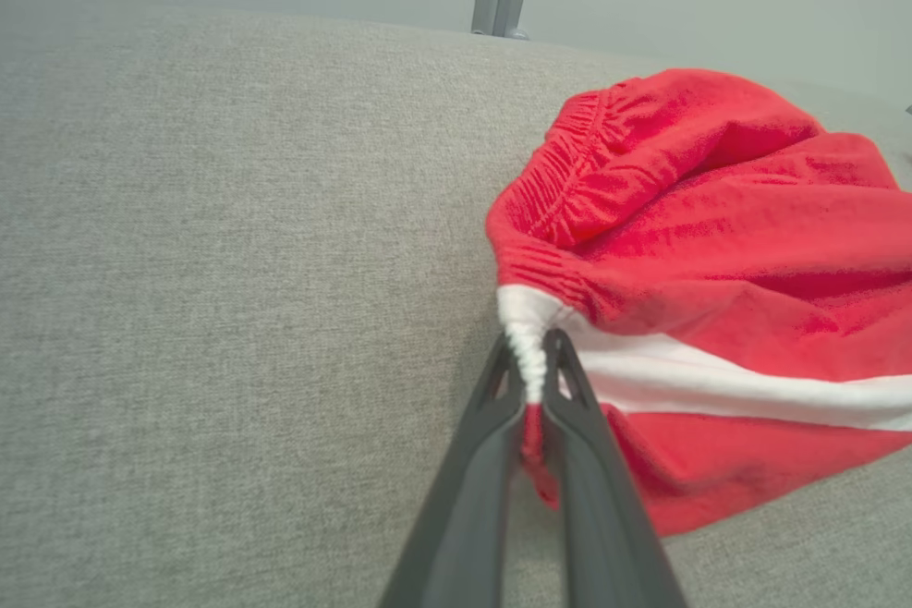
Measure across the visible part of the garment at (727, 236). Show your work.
Real span ~ 16.6 cm
Opposite edges: (666, 72), (818, 477)
Span in the image = sqrt((818 - 666)**2 + (477 - 72)**2) = 433 px
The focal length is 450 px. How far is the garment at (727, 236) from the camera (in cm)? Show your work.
Distance from the camera = focal length * real span / span in the image = 450 * 16.6 / 433 = 17.3 cm
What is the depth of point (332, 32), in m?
0.274
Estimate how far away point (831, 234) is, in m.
0.169
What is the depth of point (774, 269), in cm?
15.8
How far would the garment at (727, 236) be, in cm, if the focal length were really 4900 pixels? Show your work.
Distance from the camera = focal length * real span / span in the image = 4900 * 16.6 / 433 = 187.9 cm
